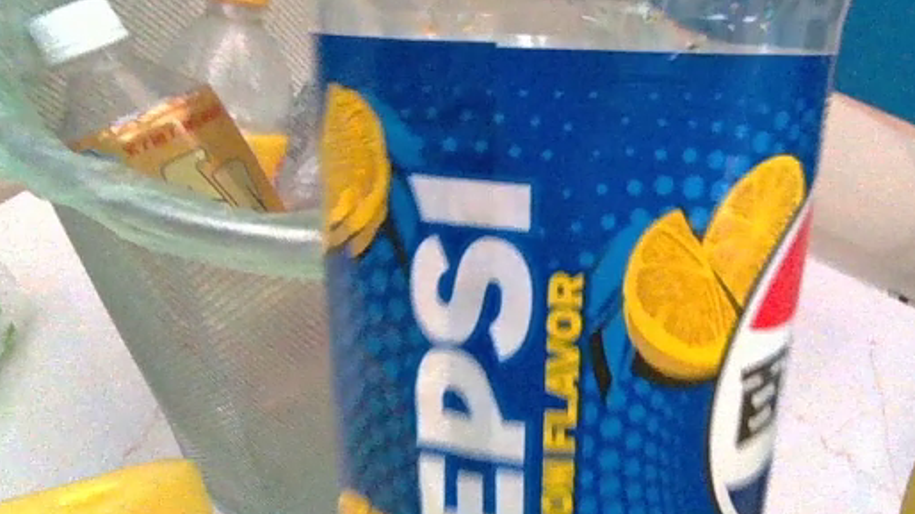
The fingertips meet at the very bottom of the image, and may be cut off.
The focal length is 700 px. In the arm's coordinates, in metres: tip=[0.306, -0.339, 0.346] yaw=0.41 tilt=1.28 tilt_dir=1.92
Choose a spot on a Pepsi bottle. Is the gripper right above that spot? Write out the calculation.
Pepsi bottle: pixel (559, 344)
Where the gripper would land: (555, 494)
Gap right in the picture ≈ -0.005 m
Gap up in the picture ≈ -0.002 m
Picture right, in the arm's axes = (cos(yaw), sin(yaw)) = (cos(0.41), sin(0.41)) = (0.917, 0.399)
Picture up, in the arm's axes = (-sin(yaw), cos(yaw)) = (-0.399, 0.917)
Move = gap right × picture right + gap up × picture up = -0.005 × (0.917, 0.399) + (-0.002) × (-0.399, 0.917) = (-0.004, -0.004) m
Target = tip + move = (0.306, -0.339) + (-0.004, -0.004) = (0.302, -0.343) m
Distance to move = √((-0.004)² + (-0.004)²) = 0.006 m
Lined up (within 0.02 m)? 0.006 < 0.02, so yes
